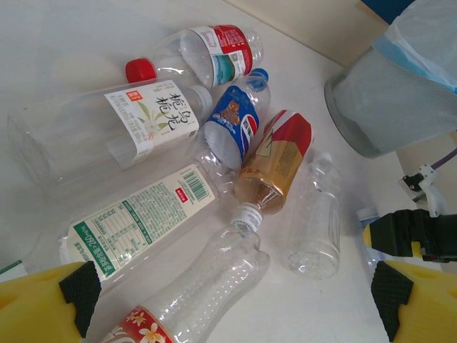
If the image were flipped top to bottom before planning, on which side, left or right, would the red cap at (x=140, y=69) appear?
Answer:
left
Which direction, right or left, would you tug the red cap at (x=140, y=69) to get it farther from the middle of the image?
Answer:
left
